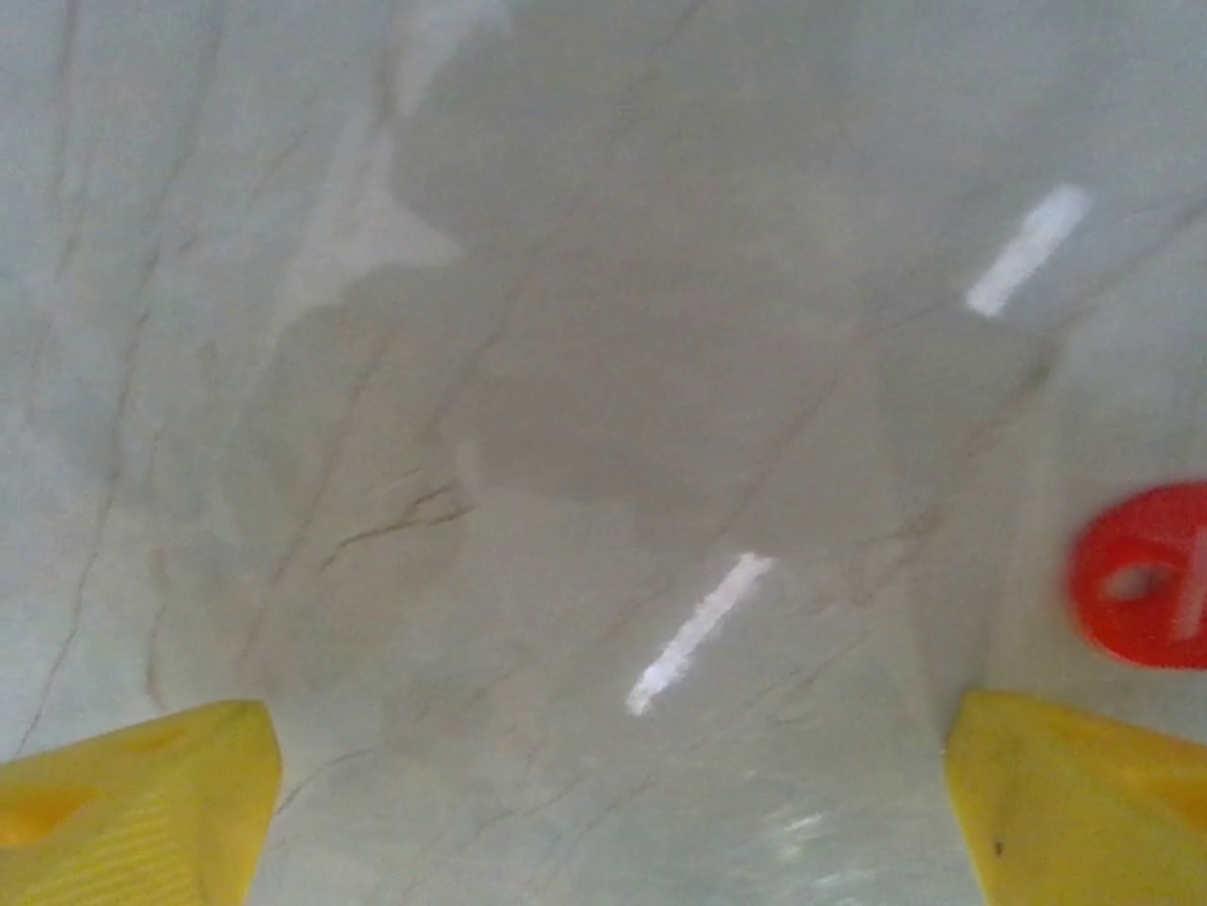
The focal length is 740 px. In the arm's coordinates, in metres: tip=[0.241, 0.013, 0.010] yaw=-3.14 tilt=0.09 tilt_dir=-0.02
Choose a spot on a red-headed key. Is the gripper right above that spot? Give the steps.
Red-headed key: at (1141, 576)
Where the gripper would land: (608, 719)
Offset right in the picture ~ 0.056 m
Offset up in the picture ~ 0.027 m
Picture right, in the arm's axes = (cos(yaw), sin(yaw)) = (cos(-3.14), sin(-3.14)) = (-1.000, -0.002)
Picture up, in the arm's axes = (-sin(yaw), cos(yaw)) = (0.002, -1.000)
Move = offset right * picture right + offset up * picture up = 0.056 * (-1.000, -0.002) + 0.027 * (0.002, -1.000) = (-0.056, -0.027) m
New position = tip + move = (0.241, 0.013) + (-0.056, -0.027) = (0.185, -0.014) m
Distance to move = sqrt((-0.056)**2 + (-0.027)**2) = 0.062 m
Lined up (within 0.02 m)? 0.062 >= 0.02, so no
